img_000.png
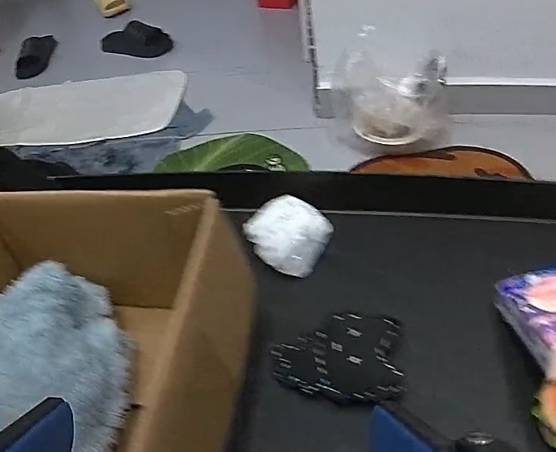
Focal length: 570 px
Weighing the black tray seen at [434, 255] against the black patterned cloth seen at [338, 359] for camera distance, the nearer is the black patterned cloth.
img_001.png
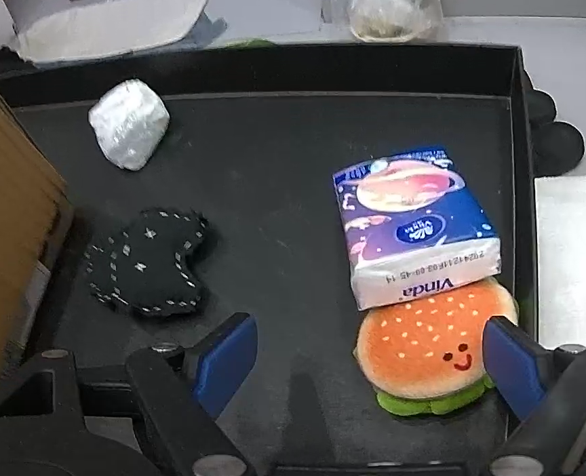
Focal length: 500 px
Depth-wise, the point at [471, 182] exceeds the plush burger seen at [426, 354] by 2.4 in.
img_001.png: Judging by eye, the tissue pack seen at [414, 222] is 6.6 in from the camera.
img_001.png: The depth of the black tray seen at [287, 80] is 10.4 in.
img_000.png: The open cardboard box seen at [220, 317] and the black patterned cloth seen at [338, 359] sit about 2.8 in from each other.
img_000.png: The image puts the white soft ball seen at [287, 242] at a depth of 13.5 in.
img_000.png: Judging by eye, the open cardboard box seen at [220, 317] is 10.3 in from the camera.
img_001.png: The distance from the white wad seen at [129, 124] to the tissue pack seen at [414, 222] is 6.6 in.
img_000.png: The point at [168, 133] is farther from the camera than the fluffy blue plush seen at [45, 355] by 40.8 in.
